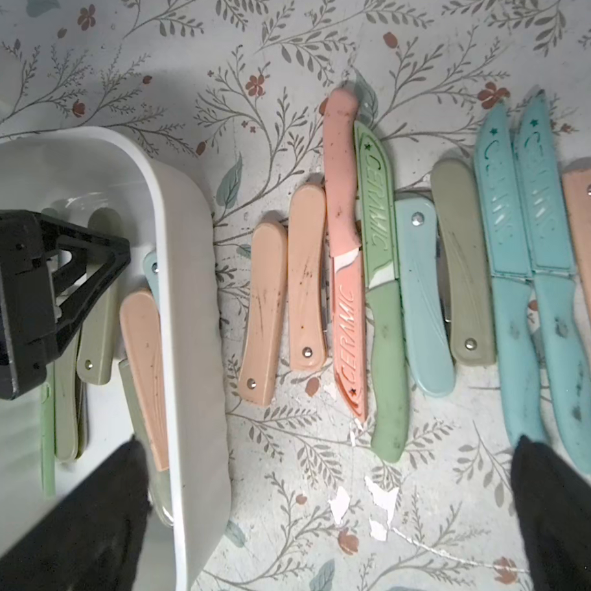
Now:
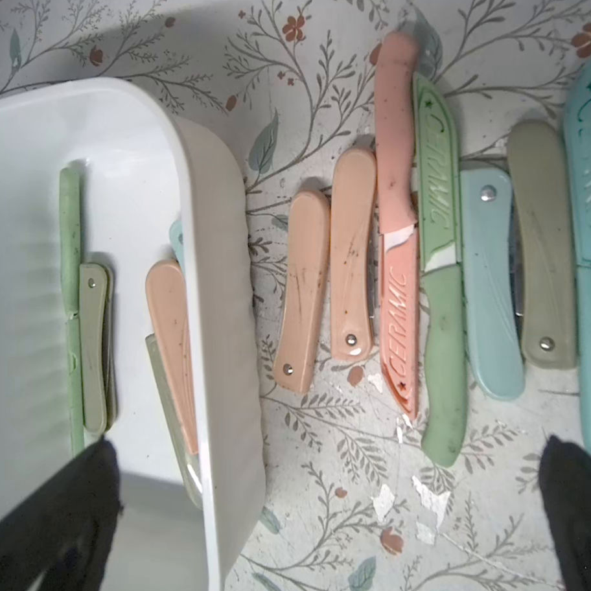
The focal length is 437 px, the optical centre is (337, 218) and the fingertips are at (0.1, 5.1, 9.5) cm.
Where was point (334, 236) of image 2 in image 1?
[291, 260]
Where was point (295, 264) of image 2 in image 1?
[257, 287]
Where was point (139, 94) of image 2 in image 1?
[119, 139]
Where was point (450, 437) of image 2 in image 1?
[395, 434]
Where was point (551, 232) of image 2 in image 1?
[469, 249]
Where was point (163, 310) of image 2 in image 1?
[135, 335]
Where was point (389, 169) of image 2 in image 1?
[336, 201]
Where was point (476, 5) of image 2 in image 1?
[403, 67]
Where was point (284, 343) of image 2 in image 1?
[247, 360]
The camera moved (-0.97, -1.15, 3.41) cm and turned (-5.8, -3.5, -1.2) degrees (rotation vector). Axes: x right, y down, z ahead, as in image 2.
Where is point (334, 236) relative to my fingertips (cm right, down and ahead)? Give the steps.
In image 1: (291, 260)
Lens distortion: small, but non-square pixels can throw off triangulation
Depth: about 21.5 cm
Right of the camera = (x - centre x) * depth / focal length = (334 - 337) * 21.5 / 437 = -0.1 cm
Down from the camera = (y - centre y) * depth / focal length = (236 - 218) * 21.5 / 437 = 0.9 cm
Offset = (right, down, depth) - fingertips = (-0.1, 0.9, 21.5) - (0.1, 5.1, 9.5) = (-0.2, -4.2, 12.0) cm
Between the fingers? no
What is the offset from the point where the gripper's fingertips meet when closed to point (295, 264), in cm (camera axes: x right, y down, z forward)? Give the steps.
In image 1: (257, 287)
Lens distortion: small, but non-square pixels can throw off triangulation
Depth: about 22.2 cm
Right of the camera: about -2.2 cm
Down from the camera: about 2.2 cm
Offset = (right, down, depth) - fingertips = (-2.2, 2.2, 22.2) - (0.1, 5.1, 9.5) = (-2.3, -2.9, 12.7) cm
Between the fingers? no
